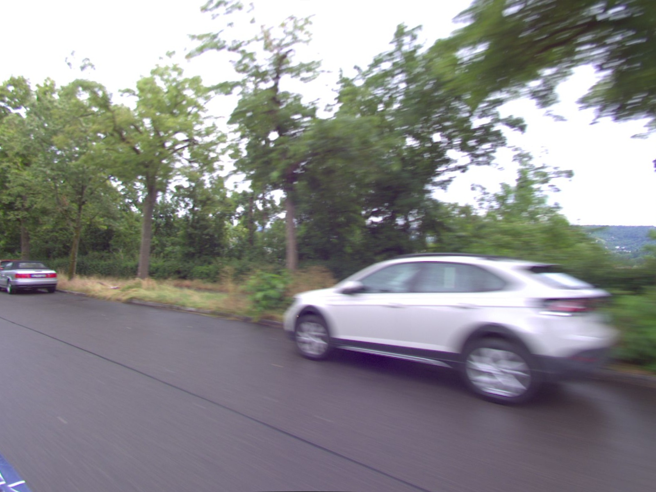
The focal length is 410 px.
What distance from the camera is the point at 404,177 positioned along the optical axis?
1135 centimetres

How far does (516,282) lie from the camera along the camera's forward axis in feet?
14.5

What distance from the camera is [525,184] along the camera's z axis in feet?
49.4

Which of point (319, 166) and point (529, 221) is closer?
point (319, 166)

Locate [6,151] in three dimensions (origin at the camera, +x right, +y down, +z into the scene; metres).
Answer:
(-17.41, -4.97, 21.31)

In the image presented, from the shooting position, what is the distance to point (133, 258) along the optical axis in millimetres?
25077

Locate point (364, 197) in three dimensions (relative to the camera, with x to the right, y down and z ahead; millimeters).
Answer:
(1215, -1615, 13929)

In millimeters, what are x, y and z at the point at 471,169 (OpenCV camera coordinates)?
(4182, -2158, 12158)

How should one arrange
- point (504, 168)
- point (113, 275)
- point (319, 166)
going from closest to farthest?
1. point (319, 166)
2. point (504, 168)
3. point (113, 275)

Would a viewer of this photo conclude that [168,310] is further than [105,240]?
No

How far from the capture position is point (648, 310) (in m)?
5.21

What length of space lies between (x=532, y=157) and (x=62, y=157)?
72.3ft

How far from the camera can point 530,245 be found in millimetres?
12842

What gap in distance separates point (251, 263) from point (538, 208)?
11713mm

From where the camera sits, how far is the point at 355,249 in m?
15.3

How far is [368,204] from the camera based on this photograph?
45.5 ft

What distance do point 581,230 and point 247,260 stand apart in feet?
47.0

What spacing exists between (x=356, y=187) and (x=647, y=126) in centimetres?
726

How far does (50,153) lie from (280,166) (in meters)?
14.0

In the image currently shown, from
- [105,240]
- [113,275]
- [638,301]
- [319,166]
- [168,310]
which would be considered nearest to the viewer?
[638,301]

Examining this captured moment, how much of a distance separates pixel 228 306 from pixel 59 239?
29.0 m

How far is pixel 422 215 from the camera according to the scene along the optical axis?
11597mm

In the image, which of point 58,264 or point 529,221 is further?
point 58,264
